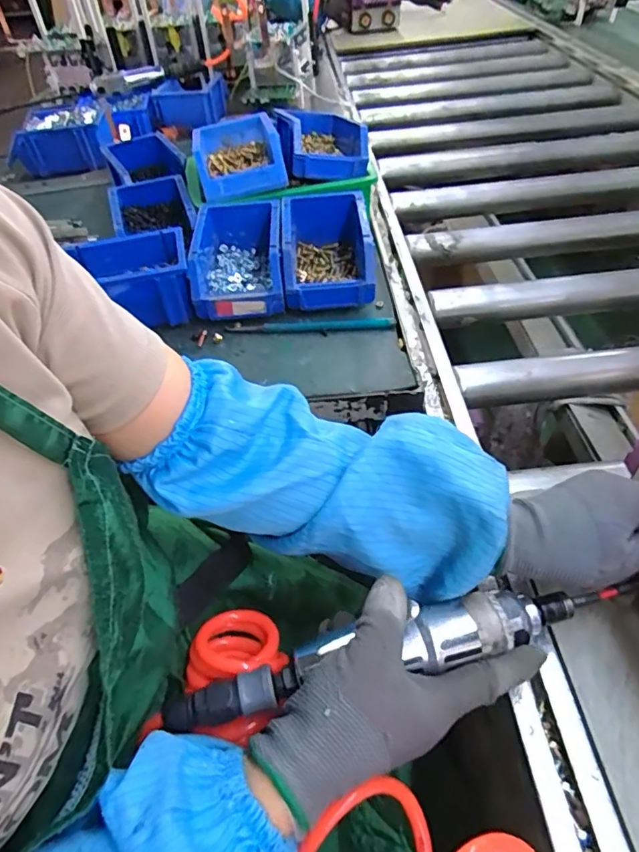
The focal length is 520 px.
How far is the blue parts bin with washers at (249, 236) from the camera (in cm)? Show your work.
Edge pixels: (235, 203), (235, 319)
True size ≈ 13.8 cm
Size in the image = 319 − 203 = 116 px
Distance from the camera = focal length × true size / size in the image = 520 × 13.8 / 116 = 61.9 cm
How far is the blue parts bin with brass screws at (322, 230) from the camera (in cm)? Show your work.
Edge pixels: (328, 194), (328, 309)
True size ≈ 13.7 cm
Size in the image = 309 − 194 = 115 px
Distance from the camera = focal length × true size / size in the image = 520 × 13.7 / 115 = 61.9 cm
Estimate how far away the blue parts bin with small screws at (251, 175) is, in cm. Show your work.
Edge pixels: (196, 168), (281, 148)
True size ≈ 11.6 cm
Size in the image = √((281 − 196)² + (168 − 148)²) = 87 px
Distance from the camera = focal length × true size / size in the image = 520 × 11.6 / 87 = 69.3 cm
